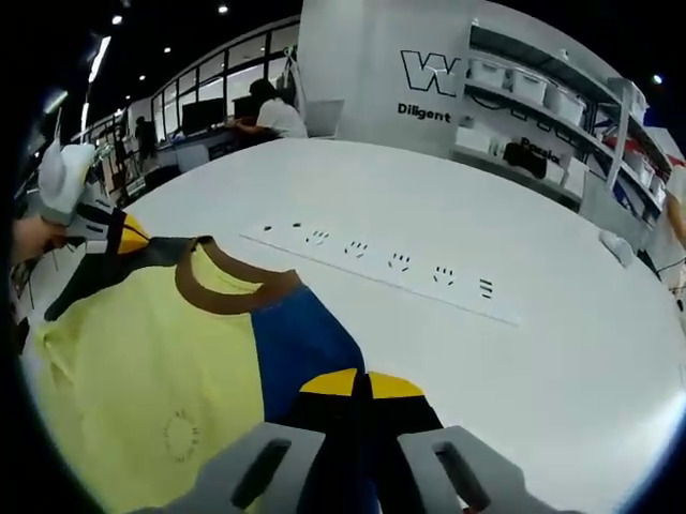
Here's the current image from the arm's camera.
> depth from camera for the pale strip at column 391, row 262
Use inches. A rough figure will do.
Approx. 8 in
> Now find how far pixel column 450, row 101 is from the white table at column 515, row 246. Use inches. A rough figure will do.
Approx. 85 in
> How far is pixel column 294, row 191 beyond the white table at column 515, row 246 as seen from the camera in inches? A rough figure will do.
Approx. 3 in
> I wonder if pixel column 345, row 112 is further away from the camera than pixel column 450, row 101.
Yes
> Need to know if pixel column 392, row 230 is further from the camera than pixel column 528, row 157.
No
